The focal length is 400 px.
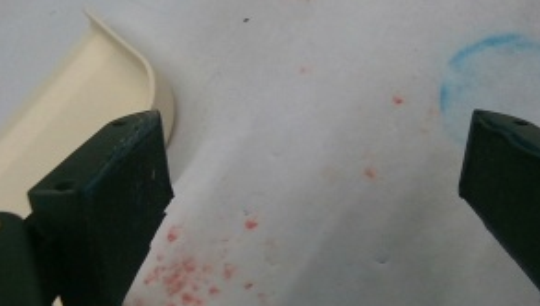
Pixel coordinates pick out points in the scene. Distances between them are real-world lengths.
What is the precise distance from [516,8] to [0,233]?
165 millimetres

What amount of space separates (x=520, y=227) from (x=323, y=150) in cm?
7.6

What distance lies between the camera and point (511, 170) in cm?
8.1

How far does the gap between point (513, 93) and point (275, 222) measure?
91 millimetres

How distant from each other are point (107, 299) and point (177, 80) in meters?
0.13

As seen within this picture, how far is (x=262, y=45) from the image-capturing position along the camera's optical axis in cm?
17.8

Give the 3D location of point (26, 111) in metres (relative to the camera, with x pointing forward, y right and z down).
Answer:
(0.215, -0.126, -0.021)

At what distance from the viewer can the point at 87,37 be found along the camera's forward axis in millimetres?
219

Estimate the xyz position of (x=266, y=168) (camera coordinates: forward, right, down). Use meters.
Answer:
(0.152, -0.001, 0.006)

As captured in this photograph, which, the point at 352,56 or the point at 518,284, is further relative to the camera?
the point at 352,56

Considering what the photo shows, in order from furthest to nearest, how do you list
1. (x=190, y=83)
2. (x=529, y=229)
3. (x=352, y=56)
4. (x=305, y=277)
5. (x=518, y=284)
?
(x=190, y=83), (x=352, y=56), (x=305, y=277), (x=518, y=284), (x=529, y=229)

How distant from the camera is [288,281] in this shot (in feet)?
0.43

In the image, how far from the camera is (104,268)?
2.90 inches

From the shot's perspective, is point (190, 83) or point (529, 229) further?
point (190, 83)

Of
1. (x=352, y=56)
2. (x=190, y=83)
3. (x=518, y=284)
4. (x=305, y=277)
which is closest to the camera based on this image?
(x=518, y=284)

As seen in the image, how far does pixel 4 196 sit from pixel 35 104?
4.9cm

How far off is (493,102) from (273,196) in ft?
0.27

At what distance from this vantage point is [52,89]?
215mm

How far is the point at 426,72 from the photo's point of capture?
0.468ft

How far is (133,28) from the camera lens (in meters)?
0.22

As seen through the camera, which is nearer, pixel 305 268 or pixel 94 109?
pixel 305 268

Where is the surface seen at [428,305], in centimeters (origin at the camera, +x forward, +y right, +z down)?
(11.3, 4.6, 4.4)

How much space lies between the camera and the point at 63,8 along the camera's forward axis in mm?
251
